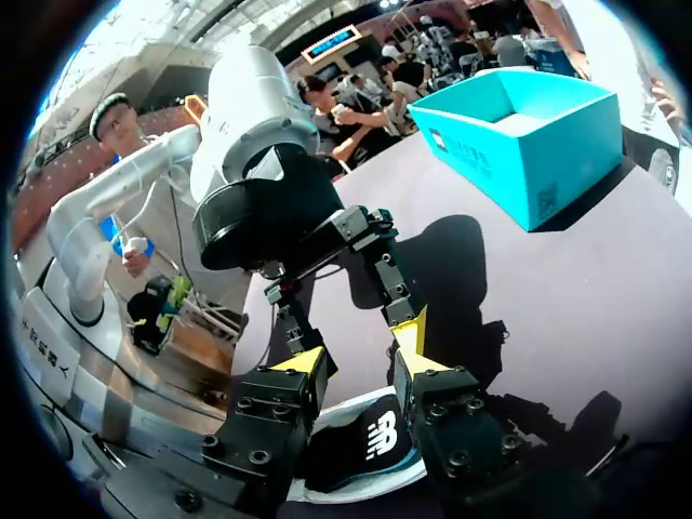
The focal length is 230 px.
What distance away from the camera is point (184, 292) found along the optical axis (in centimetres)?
151.3

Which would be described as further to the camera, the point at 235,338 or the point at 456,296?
the point at 235,338

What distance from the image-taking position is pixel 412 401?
7.7 centimetres

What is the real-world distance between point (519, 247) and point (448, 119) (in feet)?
0.718

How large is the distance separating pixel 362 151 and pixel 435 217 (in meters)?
1.133

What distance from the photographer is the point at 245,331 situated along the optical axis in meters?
0.509

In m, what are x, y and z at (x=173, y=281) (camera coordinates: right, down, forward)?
(-1.668, 0.139, 1.512)

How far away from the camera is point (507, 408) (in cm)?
15.4

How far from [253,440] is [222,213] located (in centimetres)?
10.2

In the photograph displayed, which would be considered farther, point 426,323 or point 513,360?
point 426,323

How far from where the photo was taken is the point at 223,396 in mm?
1531

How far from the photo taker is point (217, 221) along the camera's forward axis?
0.098 metres

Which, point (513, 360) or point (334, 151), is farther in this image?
point (334, 151)

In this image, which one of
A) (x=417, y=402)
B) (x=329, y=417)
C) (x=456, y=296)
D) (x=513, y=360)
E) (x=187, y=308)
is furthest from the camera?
(x=187, y=308)

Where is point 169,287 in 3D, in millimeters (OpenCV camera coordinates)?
(-1682, 184, 1462)

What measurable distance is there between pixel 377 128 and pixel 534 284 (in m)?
1.412

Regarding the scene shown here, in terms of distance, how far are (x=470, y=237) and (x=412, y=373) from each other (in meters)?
0.272

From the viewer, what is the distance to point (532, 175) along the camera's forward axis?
0.610 ft

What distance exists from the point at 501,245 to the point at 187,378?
2.538 metres

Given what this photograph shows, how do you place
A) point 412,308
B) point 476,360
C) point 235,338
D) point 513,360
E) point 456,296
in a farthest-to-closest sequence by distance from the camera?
point 235,338, point 456,296, point 476,360, point 513,360, point 412,308

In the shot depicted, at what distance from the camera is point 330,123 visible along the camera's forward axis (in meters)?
1.215

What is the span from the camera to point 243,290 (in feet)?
2.893

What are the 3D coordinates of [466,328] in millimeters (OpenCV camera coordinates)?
(120, 71, 234)
